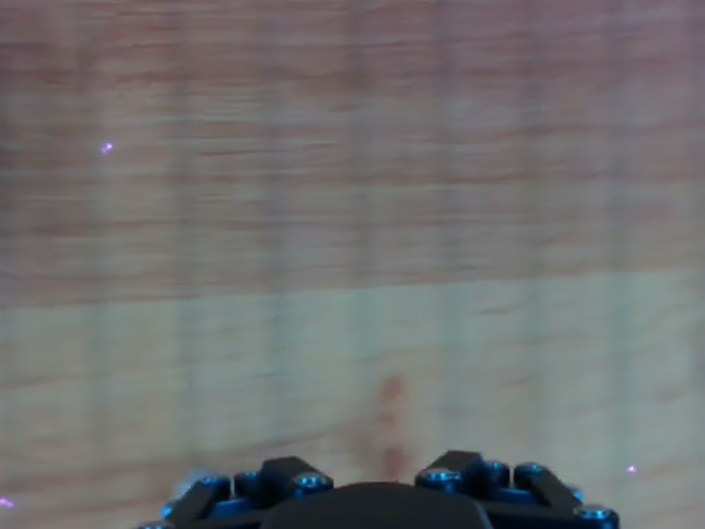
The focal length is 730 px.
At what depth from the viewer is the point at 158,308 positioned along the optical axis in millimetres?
340

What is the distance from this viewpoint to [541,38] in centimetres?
34.1

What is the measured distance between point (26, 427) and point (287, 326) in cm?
12.6

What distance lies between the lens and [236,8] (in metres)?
0.338

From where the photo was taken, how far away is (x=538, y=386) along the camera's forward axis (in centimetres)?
34.5

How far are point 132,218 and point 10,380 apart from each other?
0.092 metres

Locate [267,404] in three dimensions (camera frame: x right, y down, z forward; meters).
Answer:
(-0.039, 0.065, 0.342)

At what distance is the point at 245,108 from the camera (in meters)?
0.339

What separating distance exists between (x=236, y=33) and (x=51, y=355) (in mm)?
169

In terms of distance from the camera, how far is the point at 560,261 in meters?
0.344

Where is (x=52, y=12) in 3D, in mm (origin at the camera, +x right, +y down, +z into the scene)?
(-133, -112, 336)

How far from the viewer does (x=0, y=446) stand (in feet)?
1.116

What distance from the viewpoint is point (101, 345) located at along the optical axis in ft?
1.116

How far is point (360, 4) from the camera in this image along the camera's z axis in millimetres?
339

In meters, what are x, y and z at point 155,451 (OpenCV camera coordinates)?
(-0.091, 0.086, 0.342)

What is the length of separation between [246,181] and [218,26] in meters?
0.070

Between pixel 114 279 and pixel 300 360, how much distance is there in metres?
0.092

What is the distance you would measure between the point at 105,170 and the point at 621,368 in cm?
25.7
